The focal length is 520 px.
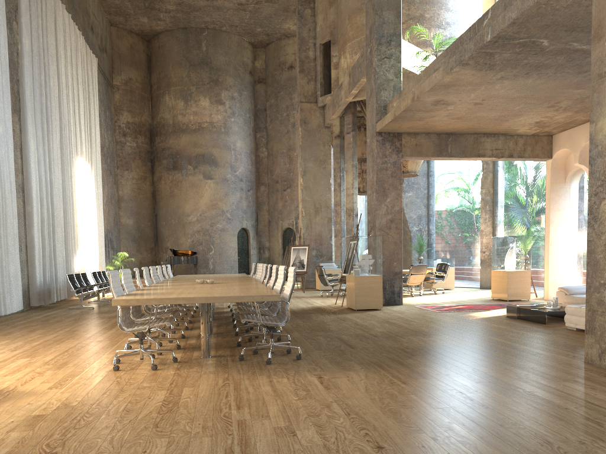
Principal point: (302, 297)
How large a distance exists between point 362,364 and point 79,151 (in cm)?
1463

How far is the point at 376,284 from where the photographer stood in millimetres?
10756

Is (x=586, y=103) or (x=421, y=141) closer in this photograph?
(x=586, y=103)

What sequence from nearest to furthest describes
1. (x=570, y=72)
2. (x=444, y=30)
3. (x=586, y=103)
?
(x=570, y=72)
(x=586, y=103)
(x=444, y=30)

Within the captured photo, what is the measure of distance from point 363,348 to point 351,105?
43.2 feet

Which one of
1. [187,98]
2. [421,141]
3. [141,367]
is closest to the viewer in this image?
[141,367]

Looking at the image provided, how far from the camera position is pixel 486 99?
30.0 feet

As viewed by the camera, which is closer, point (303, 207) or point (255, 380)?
point (255, 380)

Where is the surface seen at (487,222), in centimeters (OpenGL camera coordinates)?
(589, 239, -1661)

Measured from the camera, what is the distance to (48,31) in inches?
549

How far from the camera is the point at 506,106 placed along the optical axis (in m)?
9.66

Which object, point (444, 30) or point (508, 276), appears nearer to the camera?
point (508, 276)

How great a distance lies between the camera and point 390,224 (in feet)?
38.3

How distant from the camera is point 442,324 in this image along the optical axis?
330 inches

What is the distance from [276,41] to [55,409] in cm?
2482

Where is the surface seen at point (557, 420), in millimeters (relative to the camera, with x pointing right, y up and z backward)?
(1706, -825, -3492)

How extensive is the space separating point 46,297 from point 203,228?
461 inches

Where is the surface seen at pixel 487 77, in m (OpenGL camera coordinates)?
(2.86, 3.40, -8.06)

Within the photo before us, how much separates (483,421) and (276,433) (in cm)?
139

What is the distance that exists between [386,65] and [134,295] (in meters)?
8.66

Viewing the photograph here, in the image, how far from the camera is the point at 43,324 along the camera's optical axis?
369 inches

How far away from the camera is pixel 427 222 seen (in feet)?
60.8

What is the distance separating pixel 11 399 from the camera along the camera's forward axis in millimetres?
4261
